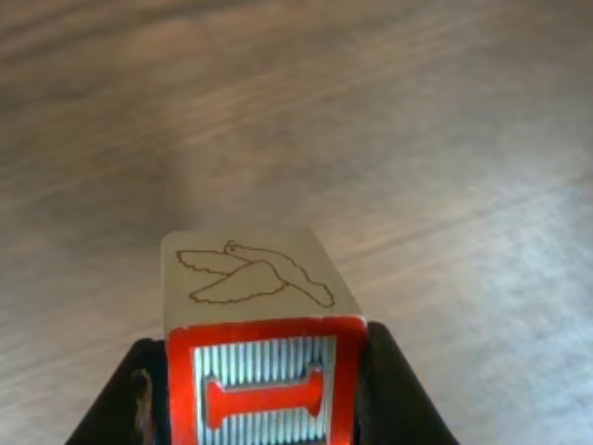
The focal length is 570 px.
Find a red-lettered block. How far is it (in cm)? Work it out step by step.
Location: (266, 324)
Edge pixels: (168, 357), (358, 350)
Size in pixels = √((358 − 168)² + (357 − 350)²) = 190 px
Physical size ≈ 2.8 cm
Depth = focal length × physical size / size in pixels = 570 × 2.8 / 190 = 8.4 cm
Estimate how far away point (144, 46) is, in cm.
13.8
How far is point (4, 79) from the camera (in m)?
0.137
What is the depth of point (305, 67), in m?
0.141
